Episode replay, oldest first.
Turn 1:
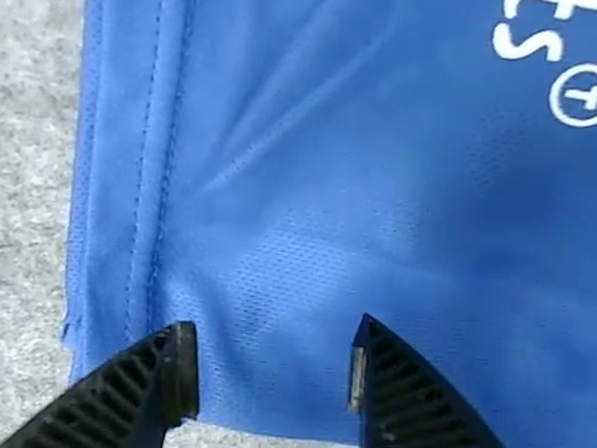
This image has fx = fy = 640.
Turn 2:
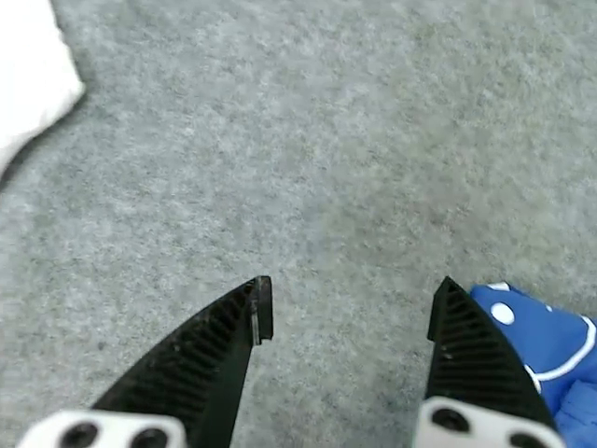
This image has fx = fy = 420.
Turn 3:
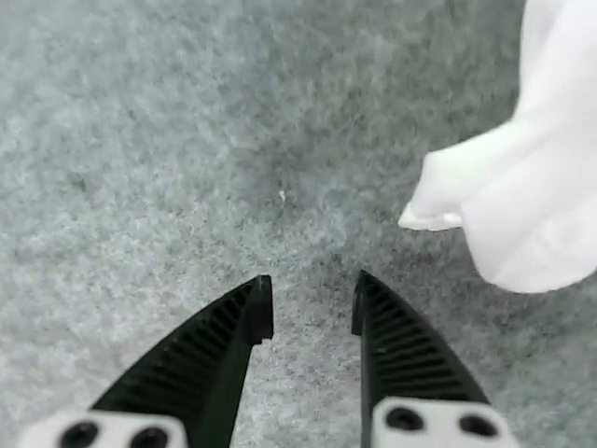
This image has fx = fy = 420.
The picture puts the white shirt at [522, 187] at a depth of 0.131 m.
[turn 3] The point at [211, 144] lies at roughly 0.135 m from the camera.
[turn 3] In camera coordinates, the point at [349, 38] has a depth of 0.126 m.
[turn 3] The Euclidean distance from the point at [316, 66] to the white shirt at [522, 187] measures 0.073 m.
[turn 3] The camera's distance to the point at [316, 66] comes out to 0.129 m.
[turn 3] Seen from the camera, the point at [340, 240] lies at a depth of 0.145 m.
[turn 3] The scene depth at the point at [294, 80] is 0.130 m.
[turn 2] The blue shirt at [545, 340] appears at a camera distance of 0.202 m.
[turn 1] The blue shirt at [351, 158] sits 0.147 m from the camera.
